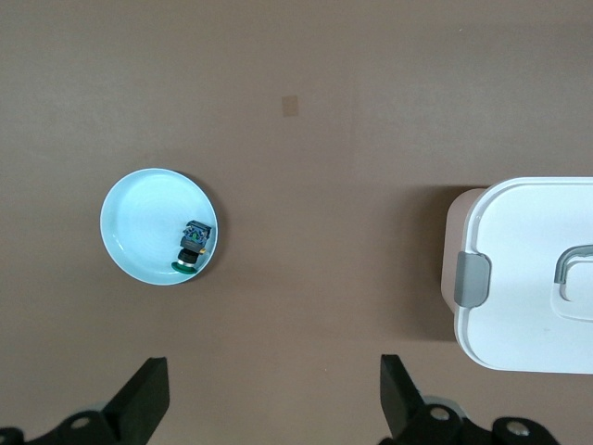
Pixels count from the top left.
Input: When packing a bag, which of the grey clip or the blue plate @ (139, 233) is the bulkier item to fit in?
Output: the blue plate
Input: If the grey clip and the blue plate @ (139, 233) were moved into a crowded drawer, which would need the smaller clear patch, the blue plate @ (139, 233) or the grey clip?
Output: the grey clip
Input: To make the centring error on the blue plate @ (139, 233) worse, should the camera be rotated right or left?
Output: right
